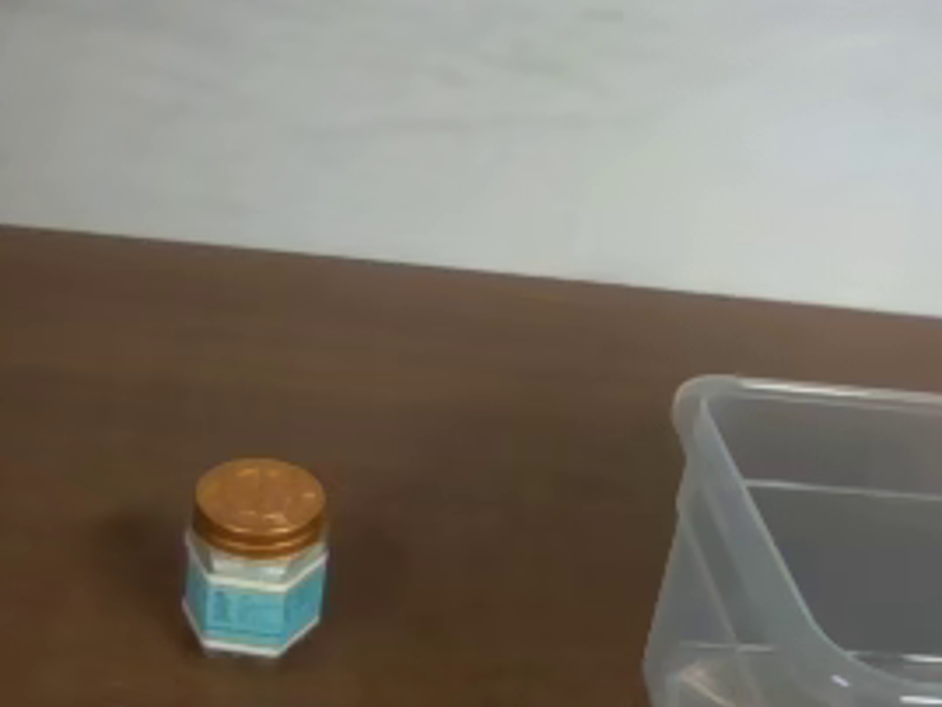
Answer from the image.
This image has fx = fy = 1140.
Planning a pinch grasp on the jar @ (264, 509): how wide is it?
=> About 39 mm.
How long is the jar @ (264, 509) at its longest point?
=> That's around 59 mm.
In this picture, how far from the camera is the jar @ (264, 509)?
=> The depth is 336 mm.
